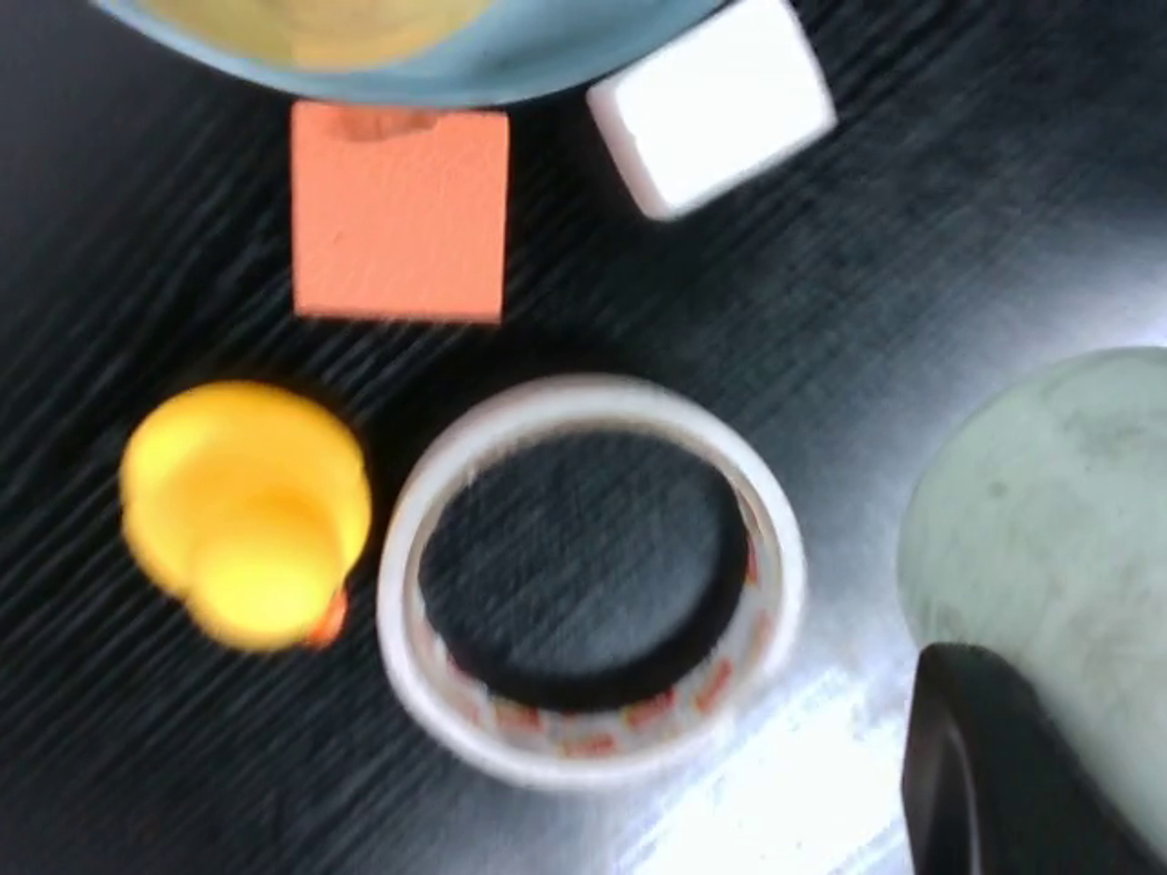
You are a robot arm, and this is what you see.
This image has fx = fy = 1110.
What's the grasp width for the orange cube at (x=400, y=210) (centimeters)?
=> 4.2 centimeters
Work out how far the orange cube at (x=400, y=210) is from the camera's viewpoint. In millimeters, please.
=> 220 millimeters
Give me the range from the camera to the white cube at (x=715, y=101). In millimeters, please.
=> 227 millimeters
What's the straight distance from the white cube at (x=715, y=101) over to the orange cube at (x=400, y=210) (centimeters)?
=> 6.8 centimeters
